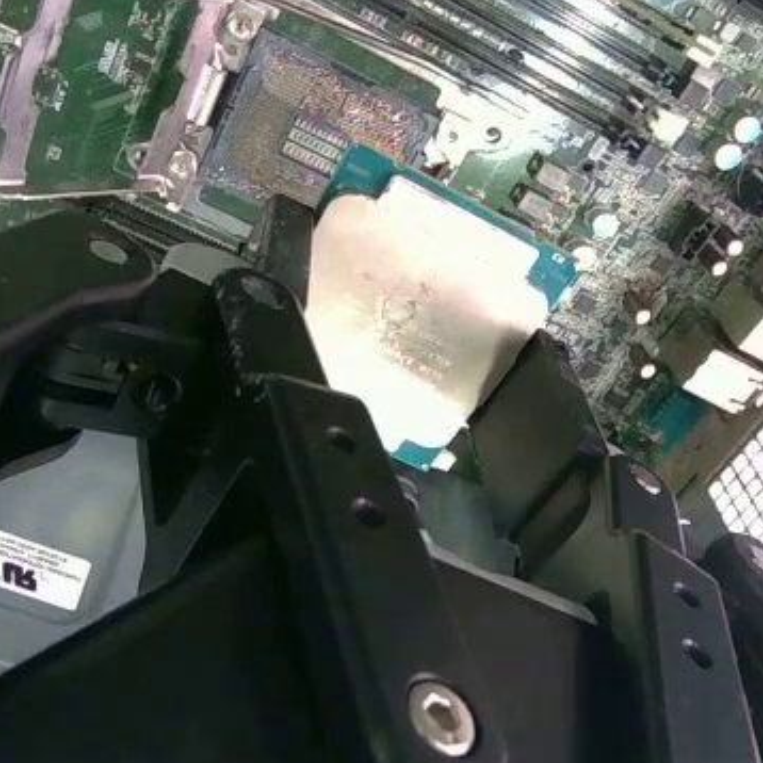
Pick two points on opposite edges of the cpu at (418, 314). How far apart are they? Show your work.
Actual span ≈ 4.1 cm
Endpoints: (312, 243), (503, 370)
Span in the image = √((503 − 312)² + (370 − 243)²) = 229 px
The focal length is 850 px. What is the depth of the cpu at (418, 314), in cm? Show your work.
Depth = focal length × actual span / span in the image = 850 × 4.1 / 229 = 15.2 cm
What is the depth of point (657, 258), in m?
0.282
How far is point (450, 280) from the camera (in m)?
0.143
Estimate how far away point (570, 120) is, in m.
0.259
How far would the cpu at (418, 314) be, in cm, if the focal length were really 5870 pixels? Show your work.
Depth = focal length × actual span / span in the image = 5870 × 4.1 / 229 = 105.1 cm
